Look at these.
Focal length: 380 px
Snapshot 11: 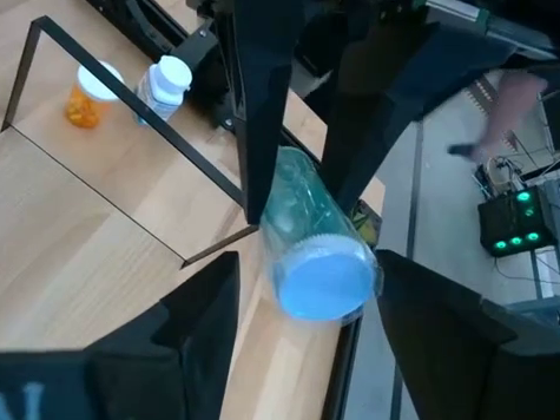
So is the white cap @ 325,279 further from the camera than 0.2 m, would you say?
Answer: nope
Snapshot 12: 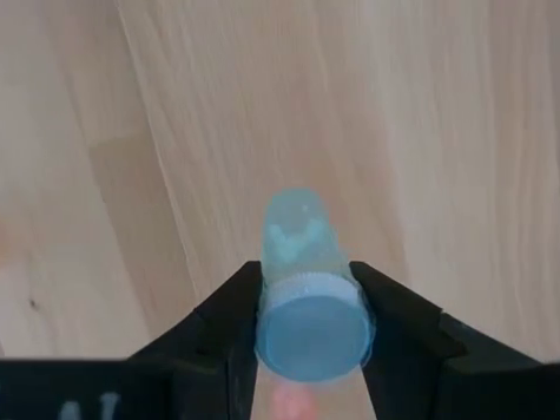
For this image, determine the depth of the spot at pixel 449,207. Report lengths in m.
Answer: 0.196 m
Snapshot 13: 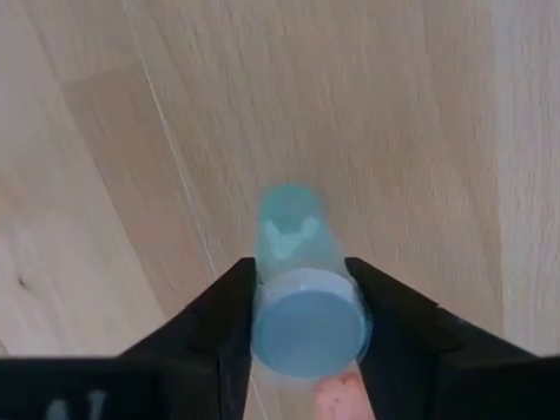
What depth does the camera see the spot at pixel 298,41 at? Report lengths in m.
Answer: 0.118 m
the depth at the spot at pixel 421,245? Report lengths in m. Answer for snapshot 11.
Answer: 2.160 m
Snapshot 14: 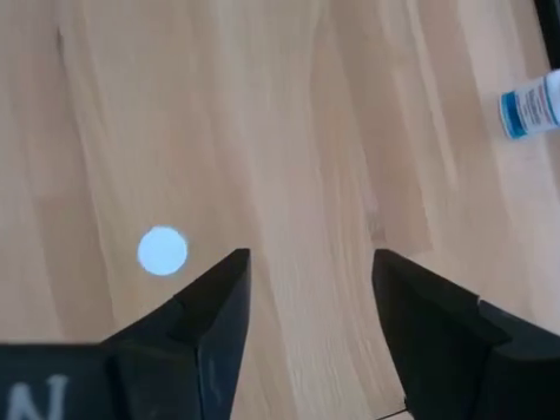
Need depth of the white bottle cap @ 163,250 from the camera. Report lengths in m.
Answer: 0.209 m
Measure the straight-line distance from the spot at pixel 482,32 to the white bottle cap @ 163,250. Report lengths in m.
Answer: 0.399 m
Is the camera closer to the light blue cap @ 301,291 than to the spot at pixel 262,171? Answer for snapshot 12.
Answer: yep
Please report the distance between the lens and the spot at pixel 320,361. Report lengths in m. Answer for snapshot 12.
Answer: 0.087 m
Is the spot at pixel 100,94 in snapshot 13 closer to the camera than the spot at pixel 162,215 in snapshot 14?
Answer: yep
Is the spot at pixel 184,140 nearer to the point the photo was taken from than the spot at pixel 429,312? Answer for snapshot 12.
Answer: nope
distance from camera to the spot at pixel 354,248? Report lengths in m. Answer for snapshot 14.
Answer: 0.302 m
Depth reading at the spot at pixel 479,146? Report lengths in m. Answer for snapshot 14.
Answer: 0.394 m
